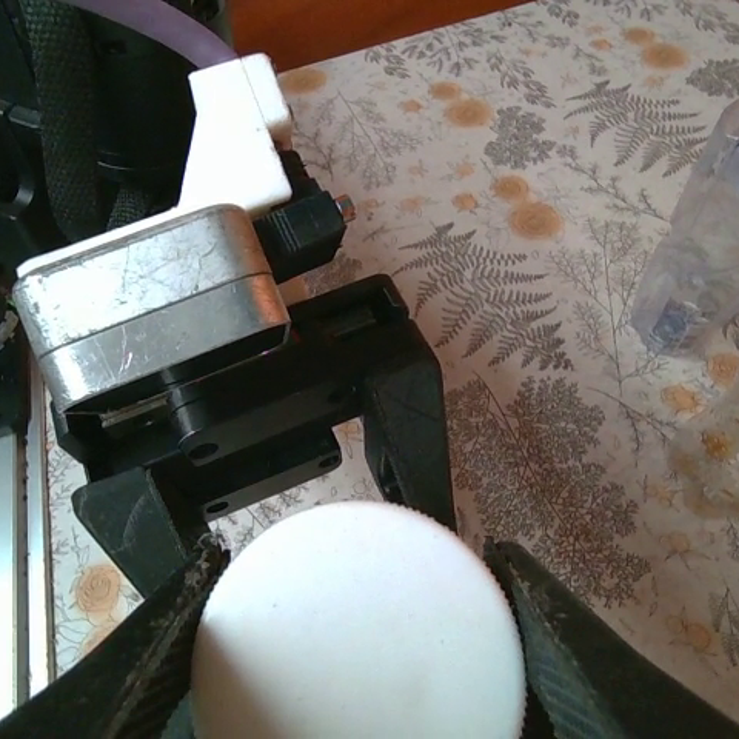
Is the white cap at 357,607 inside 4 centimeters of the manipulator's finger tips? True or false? True.
